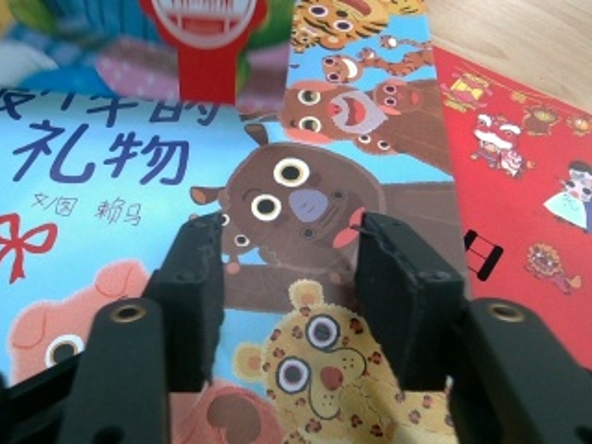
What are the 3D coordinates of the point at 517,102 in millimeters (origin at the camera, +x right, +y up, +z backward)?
(91, 49, -174)

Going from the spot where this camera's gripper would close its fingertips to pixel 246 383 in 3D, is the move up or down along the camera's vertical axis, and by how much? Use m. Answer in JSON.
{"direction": "down", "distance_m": 0.033}

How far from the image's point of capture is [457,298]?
7.0 centimetres

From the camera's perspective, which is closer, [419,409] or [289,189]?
[419,409]

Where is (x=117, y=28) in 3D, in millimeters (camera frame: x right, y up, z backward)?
(-57, 62, -124)

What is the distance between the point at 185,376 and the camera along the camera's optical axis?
69 mm

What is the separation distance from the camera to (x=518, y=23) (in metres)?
0.23

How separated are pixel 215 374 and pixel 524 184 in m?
0.12

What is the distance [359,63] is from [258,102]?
5.0cm

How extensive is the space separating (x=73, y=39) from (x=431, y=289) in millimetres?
133

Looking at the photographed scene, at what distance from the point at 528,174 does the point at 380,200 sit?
0.06 metres

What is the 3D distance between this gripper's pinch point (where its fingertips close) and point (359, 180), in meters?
0.04

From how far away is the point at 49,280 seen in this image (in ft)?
0.35

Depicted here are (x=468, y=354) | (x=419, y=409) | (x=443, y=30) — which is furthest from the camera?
(x=443, y=30)

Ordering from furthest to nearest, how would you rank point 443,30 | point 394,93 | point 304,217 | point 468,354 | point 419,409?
point 443,30, point 394,93, point 304,217, point 419,409, point 468,354

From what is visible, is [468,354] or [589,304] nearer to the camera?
[468,354]

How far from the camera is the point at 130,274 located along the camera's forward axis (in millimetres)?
110

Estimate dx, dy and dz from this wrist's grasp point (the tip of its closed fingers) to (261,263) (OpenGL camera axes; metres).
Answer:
(-0.008, -0.005, -0.002)

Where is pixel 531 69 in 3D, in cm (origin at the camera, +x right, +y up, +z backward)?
(11.4, 7.4, -20.6)

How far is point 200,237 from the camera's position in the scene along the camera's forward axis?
0.08 metres

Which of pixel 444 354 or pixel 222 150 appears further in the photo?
pixel 222 150

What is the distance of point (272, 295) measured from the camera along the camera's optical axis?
110 millimetres

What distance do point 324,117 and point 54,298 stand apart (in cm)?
10.6

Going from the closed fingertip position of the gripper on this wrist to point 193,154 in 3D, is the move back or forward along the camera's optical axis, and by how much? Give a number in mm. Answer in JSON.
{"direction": "forward", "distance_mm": 22}

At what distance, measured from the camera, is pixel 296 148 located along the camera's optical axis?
0.14 meters

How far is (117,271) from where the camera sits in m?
0.11
